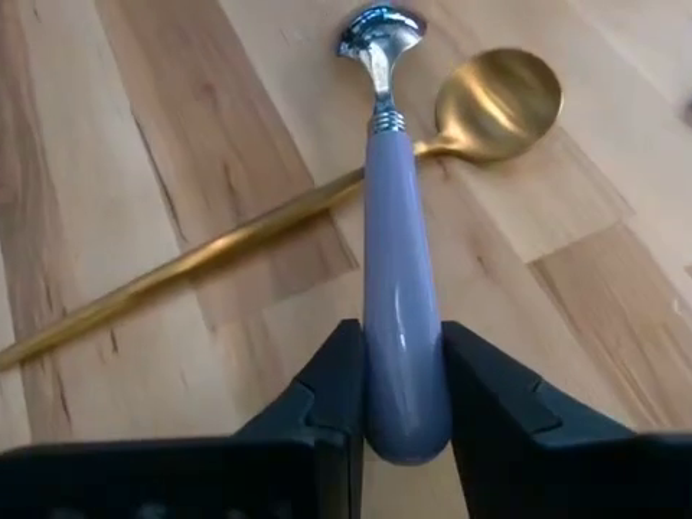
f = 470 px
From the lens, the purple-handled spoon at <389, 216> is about 11 centimeters away.
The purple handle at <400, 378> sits 9 centimeters from the camera.
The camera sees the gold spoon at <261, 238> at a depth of 14 centimeters.
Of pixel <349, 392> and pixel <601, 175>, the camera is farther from pixel <601, 175>.
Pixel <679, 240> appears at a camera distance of 14 centimeters.
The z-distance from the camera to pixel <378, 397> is 9 centimeters.
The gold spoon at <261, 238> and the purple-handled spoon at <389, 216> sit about 4 centimeters from each other.
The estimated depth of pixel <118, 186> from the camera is 14 centimeters.
